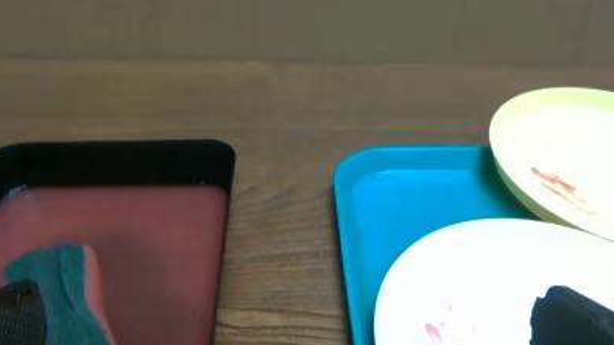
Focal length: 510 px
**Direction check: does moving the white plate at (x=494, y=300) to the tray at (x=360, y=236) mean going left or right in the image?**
left

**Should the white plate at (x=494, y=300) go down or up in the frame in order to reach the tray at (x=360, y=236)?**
up

